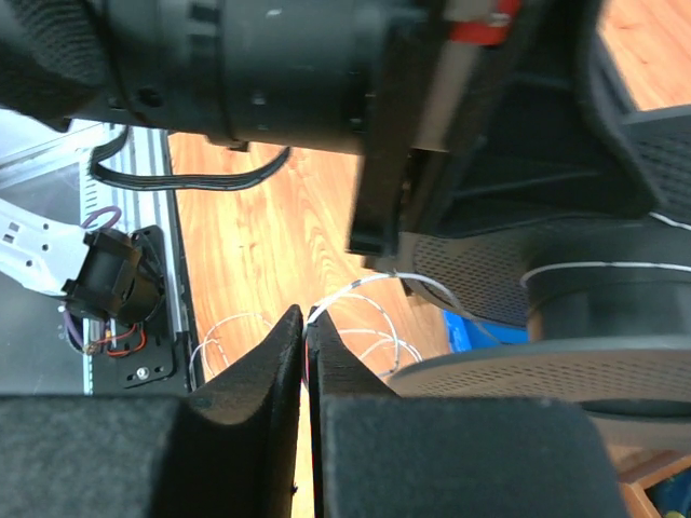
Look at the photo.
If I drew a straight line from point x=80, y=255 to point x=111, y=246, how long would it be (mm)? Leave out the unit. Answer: 31
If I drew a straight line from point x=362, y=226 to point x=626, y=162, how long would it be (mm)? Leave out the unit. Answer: 76
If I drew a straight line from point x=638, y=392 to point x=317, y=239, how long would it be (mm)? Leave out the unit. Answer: 439
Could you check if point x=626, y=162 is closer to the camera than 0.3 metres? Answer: yes
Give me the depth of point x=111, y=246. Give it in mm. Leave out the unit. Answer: 443
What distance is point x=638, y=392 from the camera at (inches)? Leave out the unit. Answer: 5.6
